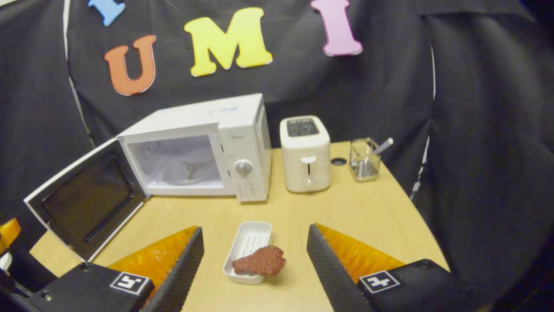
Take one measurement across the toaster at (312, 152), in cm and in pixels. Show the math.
True size ≈ 12.4 cm
Edges: (282, 156), (329, 151)
Size in the image = √((329 - 282)² + (156 - 151)²) = 47 px
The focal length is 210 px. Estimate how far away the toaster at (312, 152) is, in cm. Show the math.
Distance from the camera = focal length · true size / size in the image = 210 · 12.4 / 47 = 55.4 cm
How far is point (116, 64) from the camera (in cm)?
90.2
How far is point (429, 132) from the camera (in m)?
0.81
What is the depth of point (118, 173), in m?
0.55
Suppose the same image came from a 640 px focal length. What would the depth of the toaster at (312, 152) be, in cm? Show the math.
Distance from the camera = focal length · true size / size in the image = 640 · 12.4 / 47 = 168.9 cm
